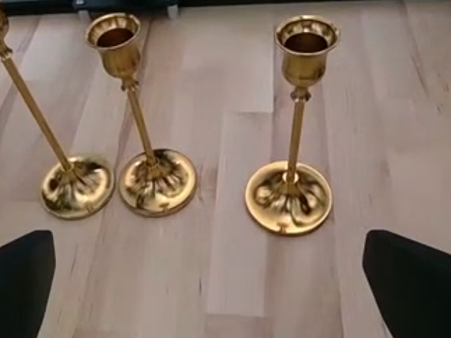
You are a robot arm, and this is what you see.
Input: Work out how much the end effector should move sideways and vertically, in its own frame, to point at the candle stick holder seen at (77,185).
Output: It's 3.6 inches left and 3.3 inches down in the gripper's frame.
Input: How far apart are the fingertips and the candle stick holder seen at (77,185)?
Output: 11.5 inches from the fingertips.
